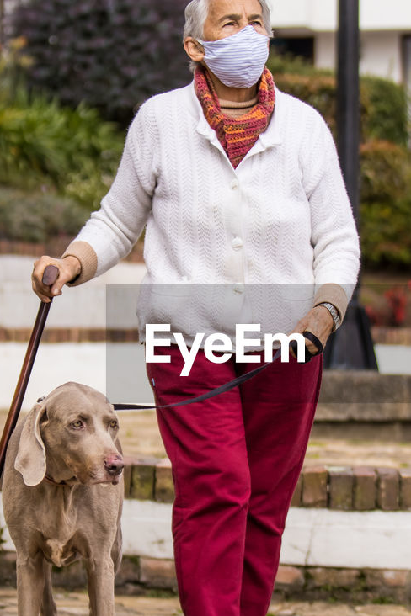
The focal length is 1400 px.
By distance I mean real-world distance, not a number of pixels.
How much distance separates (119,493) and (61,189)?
387 inches

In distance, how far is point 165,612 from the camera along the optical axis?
5162 millimetres

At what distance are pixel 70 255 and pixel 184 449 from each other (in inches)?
24.6

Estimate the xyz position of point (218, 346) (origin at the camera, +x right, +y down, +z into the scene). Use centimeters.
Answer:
(4, 11, 391)

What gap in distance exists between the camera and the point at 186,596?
3.87m

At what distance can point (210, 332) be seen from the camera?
154 inches

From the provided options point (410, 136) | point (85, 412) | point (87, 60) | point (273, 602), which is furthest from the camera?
point (410, 136)

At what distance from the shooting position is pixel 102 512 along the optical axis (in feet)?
12.4

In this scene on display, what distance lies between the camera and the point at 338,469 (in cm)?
541

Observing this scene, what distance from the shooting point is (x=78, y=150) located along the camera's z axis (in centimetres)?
1440

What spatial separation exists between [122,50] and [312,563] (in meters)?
10.9

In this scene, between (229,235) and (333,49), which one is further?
(333,49)

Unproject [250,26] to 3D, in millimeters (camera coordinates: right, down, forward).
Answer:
(126, -785, 3929)

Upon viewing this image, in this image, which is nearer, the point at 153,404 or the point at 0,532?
the point at 153,404

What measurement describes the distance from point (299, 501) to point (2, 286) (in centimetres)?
560

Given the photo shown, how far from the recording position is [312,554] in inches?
211

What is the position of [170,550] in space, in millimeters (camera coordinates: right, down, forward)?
(-135, 936, 5381)

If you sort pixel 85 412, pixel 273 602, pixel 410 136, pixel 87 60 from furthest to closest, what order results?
pixel 410 136 → pixel 87 60 → pixel 273 602 → pixel 85 412

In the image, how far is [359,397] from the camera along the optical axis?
7.13 metres

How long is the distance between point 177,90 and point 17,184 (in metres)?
9.04

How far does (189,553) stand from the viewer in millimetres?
3856

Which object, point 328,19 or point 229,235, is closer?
point 229,235

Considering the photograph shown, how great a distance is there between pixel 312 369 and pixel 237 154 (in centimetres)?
65
